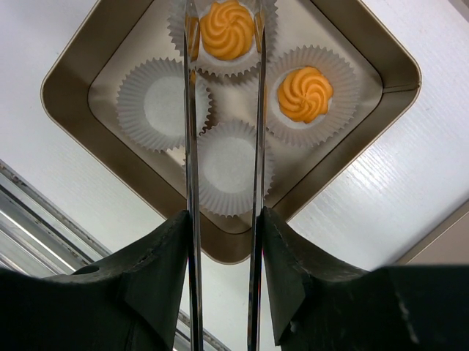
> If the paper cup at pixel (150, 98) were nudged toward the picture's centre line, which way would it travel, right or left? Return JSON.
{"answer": "right"}
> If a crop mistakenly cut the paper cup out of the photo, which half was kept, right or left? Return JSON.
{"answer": "right"}
